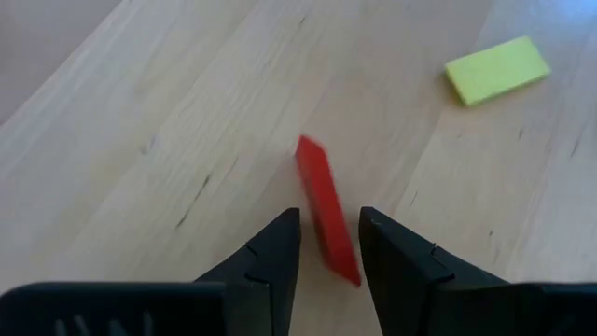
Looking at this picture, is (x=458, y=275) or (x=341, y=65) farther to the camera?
(x=341, y=65)

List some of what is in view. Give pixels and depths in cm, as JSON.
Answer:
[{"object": "short red crayon", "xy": [326, 210], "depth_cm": 9.7}]

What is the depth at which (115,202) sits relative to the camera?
0.335 ft

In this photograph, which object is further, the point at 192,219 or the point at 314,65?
the point at 314,65

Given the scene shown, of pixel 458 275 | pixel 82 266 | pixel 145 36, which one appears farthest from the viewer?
pixel 145 36

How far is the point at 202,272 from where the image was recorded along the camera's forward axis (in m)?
0.099

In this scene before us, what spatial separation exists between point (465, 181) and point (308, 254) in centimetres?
6.8

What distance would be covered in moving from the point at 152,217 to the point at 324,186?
0.194ft

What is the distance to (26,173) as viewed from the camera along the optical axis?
0.333ft

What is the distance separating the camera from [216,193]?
107 millimetres

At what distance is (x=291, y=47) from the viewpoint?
0.126 m

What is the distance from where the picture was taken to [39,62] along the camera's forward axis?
0.368ft

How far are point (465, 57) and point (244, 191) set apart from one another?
106mm

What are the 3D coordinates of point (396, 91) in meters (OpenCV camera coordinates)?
(0.040, -0.033, 0.125)

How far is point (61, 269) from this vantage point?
0.312ft

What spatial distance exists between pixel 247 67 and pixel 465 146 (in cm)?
9.4

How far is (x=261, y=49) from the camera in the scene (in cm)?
12.4

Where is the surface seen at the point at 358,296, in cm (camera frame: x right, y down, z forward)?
(1.9, 4.2, 10.2)
